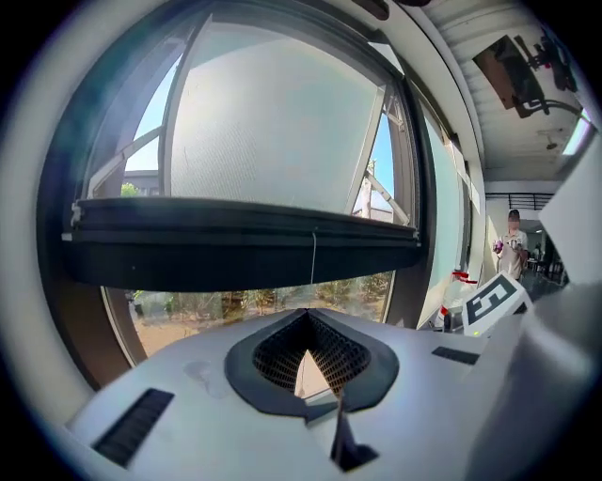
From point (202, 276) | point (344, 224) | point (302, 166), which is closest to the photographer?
point (202, 276)

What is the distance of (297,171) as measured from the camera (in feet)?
1.748

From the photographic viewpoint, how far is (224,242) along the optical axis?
167 mm

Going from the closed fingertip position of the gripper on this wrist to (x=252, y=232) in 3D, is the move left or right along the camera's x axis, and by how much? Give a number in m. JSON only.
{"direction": "left", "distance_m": 0.076}

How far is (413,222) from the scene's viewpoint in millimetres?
408

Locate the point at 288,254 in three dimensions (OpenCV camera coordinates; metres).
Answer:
(-0.024, 0.022, 0.212)

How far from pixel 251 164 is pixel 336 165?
35.6cm

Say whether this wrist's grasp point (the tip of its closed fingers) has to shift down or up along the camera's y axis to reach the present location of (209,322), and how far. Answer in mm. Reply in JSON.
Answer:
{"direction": "down", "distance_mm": 637}

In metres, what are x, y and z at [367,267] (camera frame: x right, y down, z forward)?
(0.146, 0.064, 0.310)

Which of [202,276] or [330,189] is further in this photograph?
[330,189]

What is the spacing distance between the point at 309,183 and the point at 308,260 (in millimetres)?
439

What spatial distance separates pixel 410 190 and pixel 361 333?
0.544 metres

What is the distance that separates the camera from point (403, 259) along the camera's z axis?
1.257 feet

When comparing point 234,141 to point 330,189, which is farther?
point 330,189

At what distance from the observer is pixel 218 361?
4.3 cm

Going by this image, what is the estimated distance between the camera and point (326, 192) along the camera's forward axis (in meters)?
0.623

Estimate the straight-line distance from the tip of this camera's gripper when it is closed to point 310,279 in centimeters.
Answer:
13.7

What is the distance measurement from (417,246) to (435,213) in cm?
15.2

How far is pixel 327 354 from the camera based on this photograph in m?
0.075

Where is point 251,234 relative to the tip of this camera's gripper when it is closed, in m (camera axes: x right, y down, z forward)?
(-0.077, -0.061, 0.070)

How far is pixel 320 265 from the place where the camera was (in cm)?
24.5

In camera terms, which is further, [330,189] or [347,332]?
[330,189]

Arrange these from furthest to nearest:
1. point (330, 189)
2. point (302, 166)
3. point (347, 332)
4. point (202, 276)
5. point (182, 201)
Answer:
point (330, 189), point (302, 166), point (202, 276), point (182, 201), point (347, 332)

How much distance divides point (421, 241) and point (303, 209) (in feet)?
1.474

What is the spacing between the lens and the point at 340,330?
6.9 centimetres

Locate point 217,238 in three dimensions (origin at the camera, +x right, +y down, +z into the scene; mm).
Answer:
(-108, -2, 162)

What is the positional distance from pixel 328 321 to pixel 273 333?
0.034 m
